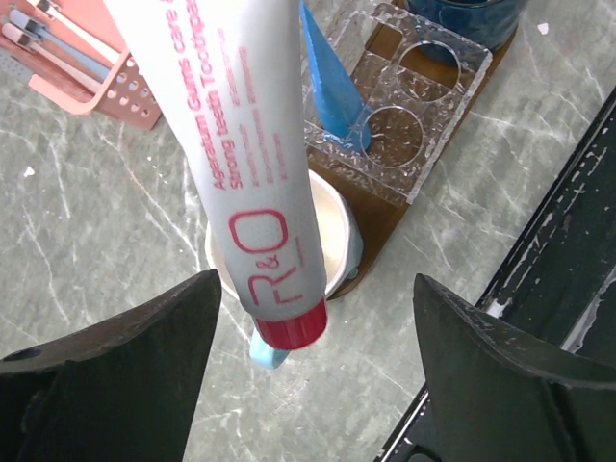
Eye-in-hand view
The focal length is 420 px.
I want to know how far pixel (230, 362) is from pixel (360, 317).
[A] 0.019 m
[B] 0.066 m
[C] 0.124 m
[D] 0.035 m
[C]
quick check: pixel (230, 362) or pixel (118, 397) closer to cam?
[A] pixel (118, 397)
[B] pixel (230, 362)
[A]
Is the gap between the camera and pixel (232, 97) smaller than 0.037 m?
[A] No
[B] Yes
[A]
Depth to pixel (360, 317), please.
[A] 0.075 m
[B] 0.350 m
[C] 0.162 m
[B]
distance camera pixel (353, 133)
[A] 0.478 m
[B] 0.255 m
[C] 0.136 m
[B]
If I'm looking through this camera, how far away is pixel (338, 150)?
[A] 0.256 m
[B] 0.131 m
[A]
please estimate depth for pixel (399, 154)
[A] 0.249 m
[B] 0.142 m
[A]
